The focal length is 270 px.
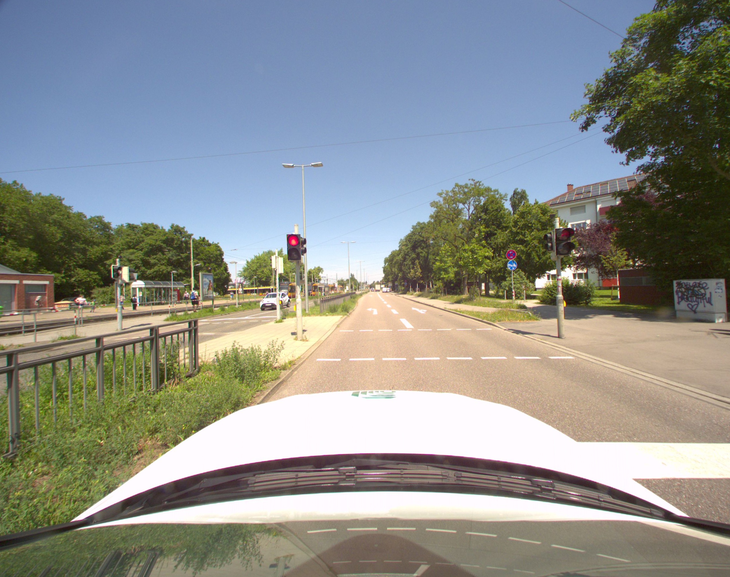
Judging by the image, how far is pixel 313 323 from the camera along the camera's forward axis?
37.3 feet

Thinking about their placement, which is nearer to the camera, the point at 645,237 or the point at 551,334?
the point at 551,334

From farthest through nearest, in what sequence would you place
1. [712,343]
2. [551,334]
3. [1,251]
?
[1,251], [551,334], [712,343]

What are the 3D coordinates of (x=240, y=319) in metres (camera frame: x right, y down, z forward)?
(-7.62, 1.91, 16.06)

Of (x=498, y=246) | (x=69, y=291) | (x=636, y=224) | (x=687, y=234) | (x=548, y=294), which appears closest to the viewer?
(x=687, y=234)

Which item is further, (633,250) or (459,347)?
(633,250)

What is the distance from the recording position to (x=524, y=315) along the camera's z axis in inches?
439

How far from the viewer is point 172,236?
173 ft

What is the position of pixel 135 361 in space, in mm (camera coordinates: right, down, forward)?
(-3280, 1020, 3815)

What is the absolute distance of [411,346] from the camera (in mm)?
7060

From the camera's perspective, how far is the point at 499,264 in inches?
1209

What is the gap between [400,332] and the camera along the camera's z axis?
9.31 m

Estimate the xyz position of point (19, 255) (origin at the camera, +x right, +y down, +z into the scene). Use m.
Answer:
(-53.72, -4.80, 41.80)

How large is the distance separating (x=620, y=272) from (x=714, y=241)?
9303mm

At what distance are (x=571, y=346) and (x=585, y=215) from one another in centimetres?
4835

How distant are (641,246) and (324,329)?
13.8 metres

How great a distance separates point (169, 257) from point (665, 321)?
2530 inches

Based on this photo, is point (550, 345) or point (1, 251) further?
point (1, 251)

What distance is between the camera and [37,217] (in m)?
45.2

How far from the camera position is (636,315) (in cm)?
1089

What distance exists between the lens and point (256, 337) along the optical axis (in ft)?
26.9

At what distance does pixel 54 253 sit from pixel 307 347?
259 ft

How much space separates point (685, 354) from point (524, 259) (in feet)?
78.3
